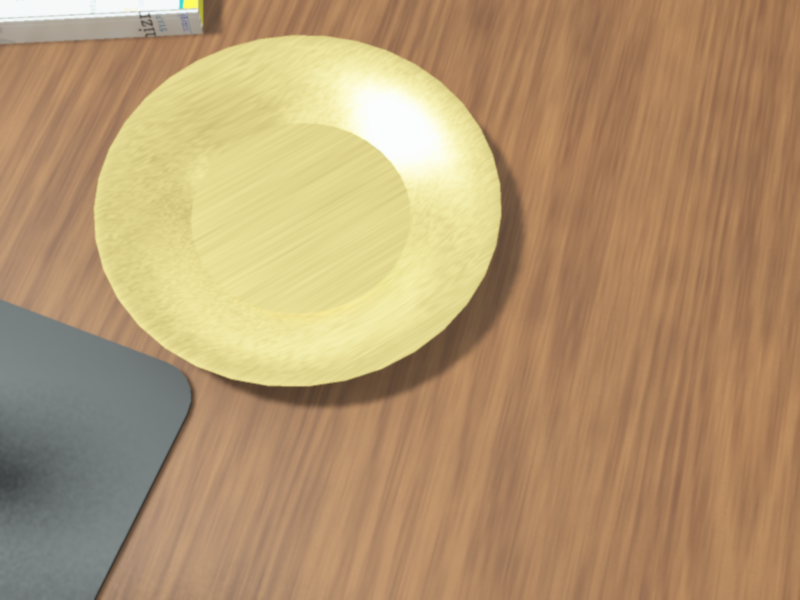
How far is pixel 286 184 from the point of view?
383 millimetres

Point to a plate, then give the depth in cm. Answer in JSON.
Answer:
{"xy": [297, 210], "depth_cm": 37.8}

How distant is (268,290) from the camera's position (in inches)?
14.34

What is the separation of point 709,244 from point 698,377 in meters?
0.05

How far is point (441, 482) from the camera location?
340mm

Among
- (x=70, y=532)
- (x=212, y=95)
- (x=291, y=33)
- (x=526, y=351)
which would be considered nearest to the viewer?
(x=70, y=532)

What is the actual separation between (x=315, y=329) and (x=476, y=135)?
9.4 cm

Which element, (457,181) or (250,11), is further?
(250,11)

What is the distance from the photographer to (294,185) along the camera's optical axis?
383 millimetres

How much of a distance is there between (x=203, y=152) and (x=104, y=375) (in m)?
0.09

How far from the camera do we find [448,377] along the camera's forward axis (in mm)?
356

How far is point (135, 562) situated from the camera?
32.7 centimetres

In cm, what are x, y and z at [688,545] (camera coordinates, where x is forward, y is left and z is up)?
(33.3, -9.3, -7.9)

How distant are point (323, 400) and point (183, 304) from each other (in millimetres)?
58

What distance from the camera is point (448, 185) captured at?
375mm

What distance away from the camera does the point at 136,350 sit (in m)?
0.36

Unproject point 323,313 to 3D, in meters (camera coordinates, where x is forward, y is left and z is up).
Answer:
(0.360, 0.027, -0.005)

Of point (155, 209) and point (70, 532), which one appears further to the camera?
point (155, 209)
